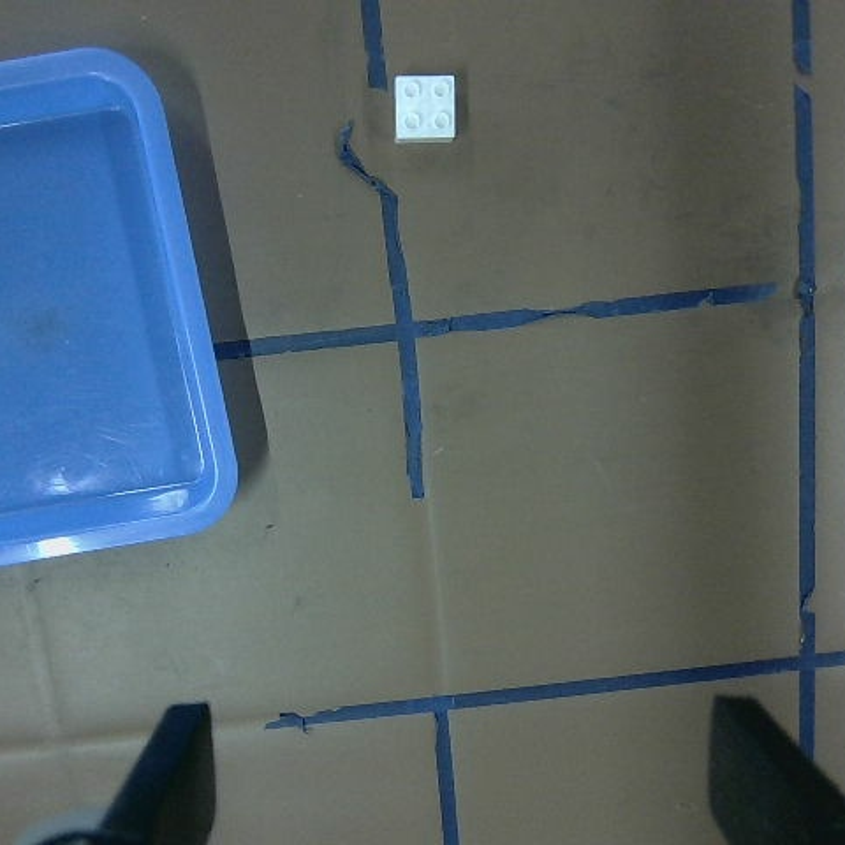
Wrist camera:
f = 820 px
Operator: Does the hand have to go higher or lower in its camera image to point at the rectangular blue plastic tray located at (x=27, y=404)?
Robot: up
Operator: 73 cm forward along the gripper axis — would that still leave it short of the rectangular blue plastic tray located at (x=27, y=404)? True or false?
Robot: false
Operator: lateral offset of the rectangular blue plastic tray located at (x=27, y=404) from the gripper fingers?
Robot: 22.9 cm left
